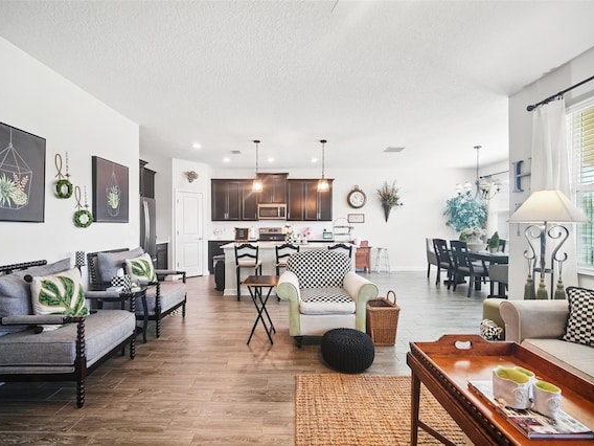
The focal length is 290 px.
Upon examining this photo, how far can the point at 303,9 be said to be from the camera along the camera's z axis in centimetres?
208

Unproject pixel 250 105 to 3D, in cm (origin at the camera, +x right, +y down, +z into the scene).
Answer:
(-61, -152, 372)

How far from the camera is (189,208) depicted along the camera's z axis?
7173mm

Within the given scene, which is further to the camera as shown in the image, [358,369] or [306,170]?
[306,170]

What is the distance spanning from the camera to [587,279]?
2760 mm

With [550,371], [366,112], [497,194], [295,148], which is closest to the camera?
[550,371]

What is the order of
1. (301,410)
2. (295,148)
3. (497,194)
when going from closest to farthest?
(301,410) → (295,148) → (497,194)

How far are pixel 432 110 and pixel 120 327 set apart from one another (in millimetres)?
4469

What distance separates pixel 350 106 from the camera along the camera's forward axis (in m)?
3.82

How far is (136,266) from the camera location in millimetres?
3430

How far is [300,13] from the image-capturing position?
2.11 m

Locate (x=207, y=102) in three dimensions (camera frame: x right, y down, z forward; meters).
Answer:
(-1.13, -1.52, 3.60)

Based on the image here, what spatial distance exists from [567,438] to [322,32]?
8.98 ft

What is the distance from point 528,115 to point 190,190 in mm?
6572

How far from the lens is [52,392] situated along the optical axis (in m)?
2.28

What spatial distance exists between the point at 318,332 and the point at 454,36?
2.97 metres

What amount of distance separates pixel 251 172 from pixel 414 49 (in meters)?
6.07

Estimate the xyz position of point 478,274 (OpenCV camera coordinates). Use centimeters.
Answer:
(337, 96, 550)

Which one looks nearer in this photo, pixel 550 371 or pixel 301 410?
pixel 550 371

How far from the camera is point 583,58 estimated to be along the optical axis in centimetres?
271

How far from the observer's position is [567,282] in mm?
2769

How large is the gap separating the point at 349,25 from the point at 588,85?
89.3 inches
